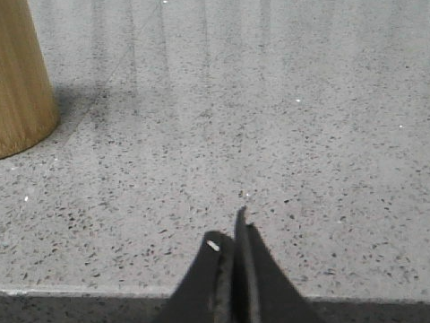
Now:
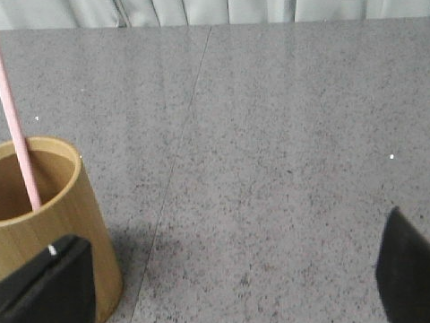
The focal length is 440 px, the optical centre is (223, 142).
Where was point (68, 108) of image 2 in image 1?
hidden
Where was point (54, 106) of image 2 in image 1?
hidden
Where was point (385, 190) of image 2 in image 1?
[367, 53]
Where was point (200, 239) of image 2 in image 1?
[155, 89]
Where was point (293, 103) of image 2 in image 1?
[266, 7]
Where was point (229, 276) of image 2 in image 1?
[188, 112]
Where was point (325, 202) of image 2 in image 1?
[300, 62]
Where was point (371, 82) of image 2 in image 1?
out of view
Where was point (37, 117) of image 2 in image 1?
out of view
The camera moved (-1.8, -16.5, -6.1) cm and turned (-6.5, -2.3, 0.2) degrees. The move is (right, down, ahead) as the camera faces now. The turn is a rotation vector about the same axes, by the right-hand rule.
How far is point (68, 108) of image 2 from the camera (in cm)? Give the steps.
Match in image 1: hidden, so can't triangulate
Estimated depth ~ 57.9 cm
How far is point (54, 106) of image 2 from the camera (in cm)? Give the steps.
Match in image 1: hidden, so can't triangulate
Estimated depth ~ 58.3 cm
